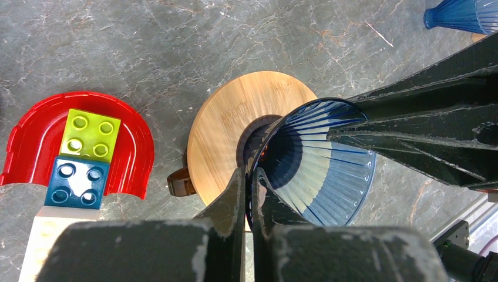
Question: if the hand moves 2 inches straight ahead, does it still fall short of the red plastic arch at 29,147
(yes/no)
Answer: no

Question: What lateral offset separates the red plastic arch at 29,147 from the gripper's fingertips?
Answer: left: 6.2 inches

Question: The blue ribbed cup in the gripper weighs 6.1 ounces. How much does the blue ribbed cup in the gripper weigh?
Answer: 6.1 ounces

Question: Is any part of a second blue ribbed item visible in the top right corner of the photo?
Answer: Yes, part of another blue ribbed item shows in the top right corner.

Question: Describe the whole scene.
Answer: A black gripper holds a clear blue ribbed cup above a round wooden piece on a grey, marble-like surface. To the left, a green block and a blue block sit against a curved red plastic object. Another blue ribbed item is partly visible in the top right corner.

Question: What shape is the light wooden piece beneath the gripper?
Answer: The light wooden piece is round, like a disc.

